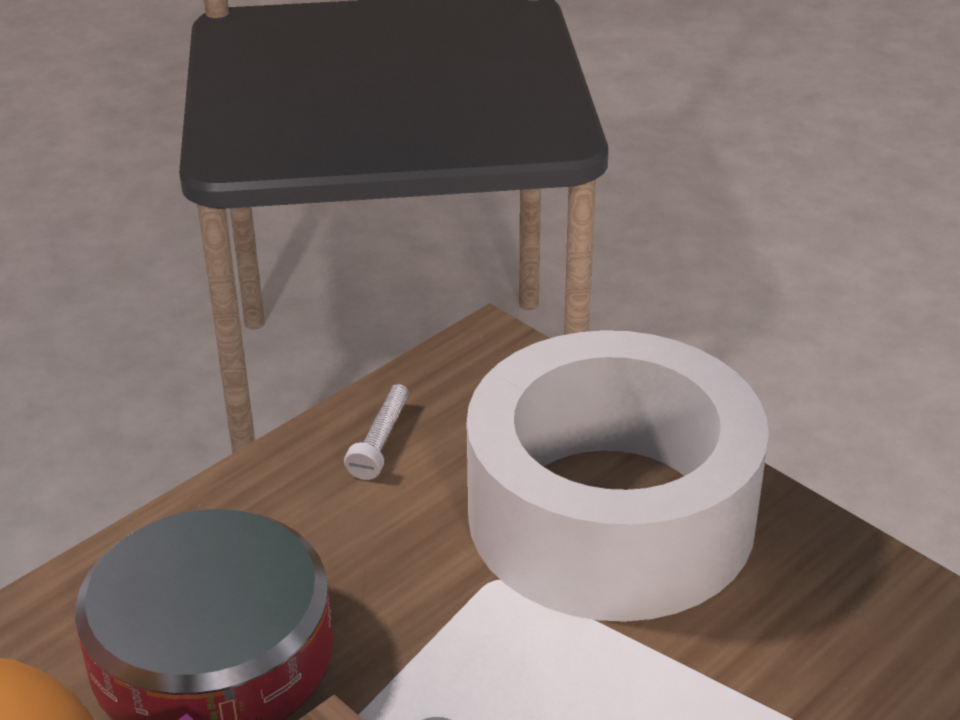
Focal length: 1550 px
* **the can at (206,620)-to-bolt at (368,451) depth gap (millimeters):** 97
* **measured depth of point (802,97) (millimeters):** 2634
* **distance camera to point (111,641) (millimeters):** 506
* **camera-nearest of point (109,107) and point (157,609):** point (157,609)
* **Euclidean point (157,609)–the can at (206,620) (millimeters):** 18
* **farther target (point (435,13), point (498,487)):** point (435,13)
